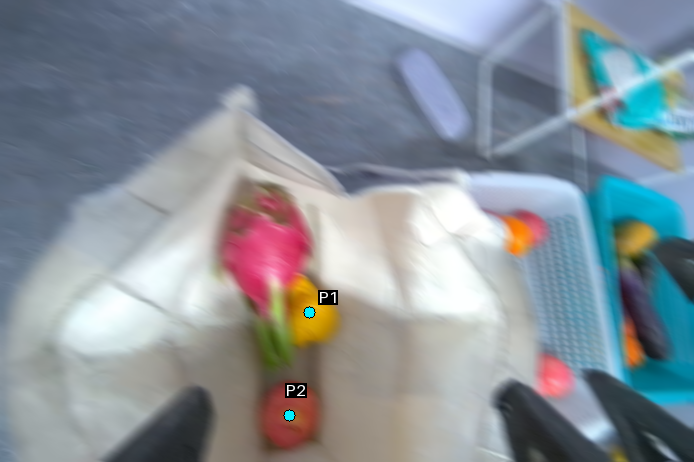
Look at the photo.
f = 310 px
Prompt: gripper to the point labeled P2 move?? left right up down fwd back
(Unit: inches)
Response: 2.4 inches left; 9.0 inches down; 6.1 inches forward.

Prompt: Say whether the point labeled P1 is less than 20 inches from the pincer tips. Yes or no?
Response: Yes.

